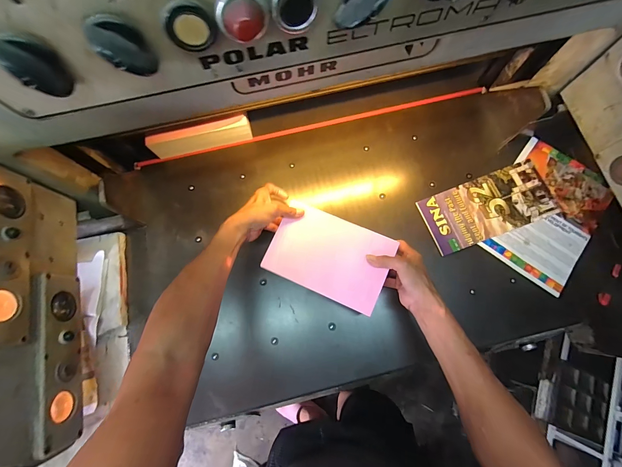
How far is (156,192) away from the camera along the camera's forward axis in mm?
622

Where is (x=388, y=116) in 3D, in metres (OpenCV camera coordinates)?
(0.181, -0.272, 0.651)

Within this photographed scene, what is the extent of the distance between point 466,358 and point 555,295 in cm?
31.4

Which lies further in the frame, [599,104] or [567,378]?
[567,378]

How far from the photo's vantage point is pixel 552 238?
0.584 meters

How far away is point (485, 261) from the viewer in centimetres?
56.1

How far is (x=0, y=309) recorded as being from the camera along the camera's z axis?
1.100ft

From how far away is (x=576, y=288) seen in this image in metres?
0.554

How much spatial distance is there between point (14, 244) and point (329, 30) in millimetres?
463

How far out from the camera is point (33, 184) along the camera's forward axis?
1.370ft

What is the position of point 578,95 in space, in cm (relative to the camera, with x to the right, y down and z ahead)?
(49.6, -25.5, 51.8)

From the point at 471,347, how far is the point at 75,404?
577 mm

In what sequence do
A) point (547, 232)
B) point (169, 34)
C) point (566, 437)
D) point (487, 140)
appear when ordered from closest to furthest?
point (169, 34) < point (547, 232) < point (487, 140) < point (566, 437)

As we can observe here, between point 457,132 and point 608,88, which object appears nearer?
point 608,88

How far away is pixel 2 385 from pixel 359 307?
18.80 inches

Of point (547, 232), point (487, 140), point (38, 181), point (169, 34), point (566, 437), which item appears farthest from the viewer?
point (566, 437)

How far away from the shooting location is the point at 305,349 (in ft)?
1.769

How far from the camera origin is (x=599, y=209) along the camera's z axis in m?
0.592

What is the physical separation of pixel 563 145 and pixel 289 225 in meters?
0.680

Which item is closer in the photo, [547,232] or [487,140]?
[547,232]

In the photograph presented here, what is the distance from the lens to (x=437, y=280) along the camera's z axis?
1.855 feet

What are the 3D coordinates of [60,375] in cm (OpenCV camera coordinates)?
(-34.8, 19.8, 38.8)

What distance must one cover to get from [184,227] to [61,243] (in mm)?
201
